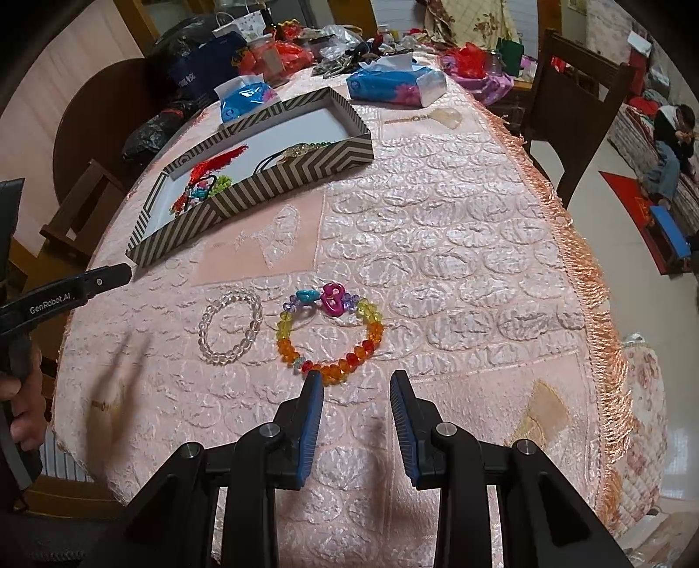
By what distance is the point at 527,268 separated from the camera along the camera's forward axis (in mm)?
168

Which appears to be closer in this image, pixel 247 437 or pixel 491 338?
pixel 247 437

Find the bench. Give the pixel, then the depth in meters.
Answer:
(458, 262), 0.183 meters

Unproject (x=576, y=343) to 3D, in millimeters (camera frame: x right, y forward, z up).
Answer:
(154, 136, -23)

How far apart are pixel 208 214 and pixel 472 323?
10.91 inches

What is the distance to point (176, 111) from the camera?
2.389 feet

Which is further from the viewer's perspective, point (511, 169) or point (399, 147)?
point (399, 147)

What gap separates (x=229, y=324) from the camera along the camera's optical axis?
204 mm

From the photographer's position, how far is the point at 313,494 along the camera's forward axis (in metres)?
0.136

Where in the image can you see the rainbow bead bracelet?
[330,334]

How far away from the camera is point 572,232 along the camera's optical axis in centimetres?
17.0

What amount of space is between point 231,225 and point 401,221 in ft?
0.586

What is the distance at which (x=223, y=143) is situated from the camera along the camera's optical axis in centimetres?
36.3

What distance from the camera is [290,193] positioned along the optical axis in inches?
10.25

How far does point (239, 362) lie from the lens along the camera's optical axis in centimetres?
18.7

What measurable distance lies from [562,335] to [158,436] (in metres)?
0.329

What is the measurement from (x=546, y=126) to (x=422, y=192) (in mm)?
758

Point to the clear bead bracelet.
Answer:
(230,327)

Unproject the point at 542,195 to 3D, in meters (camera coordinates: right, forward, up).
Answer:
(0.180, 0.191, 0.108)

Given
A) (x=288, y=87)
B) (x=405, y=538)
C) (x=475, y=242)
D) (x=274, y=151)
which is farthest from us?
(x=288, y=87)
